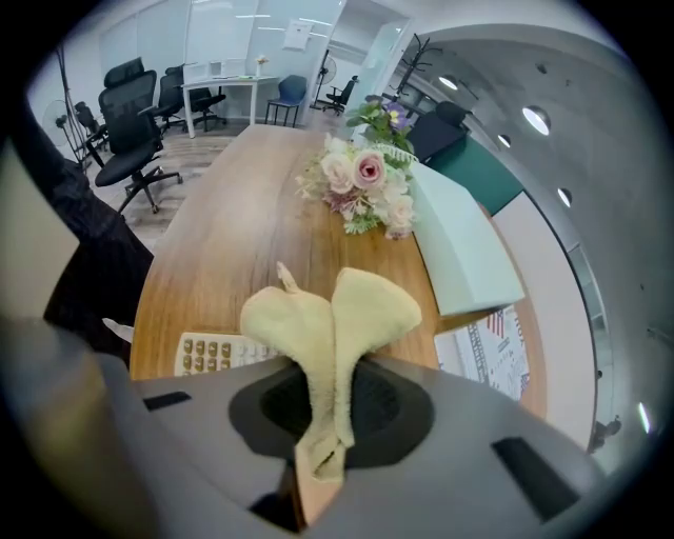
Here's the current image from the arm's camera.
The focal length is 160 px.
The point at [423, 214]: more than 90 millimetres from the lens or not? yep
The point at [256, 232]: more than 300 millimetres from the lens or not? nope
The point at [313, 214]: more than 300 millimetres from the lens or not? nope
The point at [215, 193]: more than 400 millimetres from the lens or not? nope
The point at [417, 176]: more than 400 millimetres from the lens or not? nope
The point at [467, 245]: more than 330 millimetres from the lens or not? nope
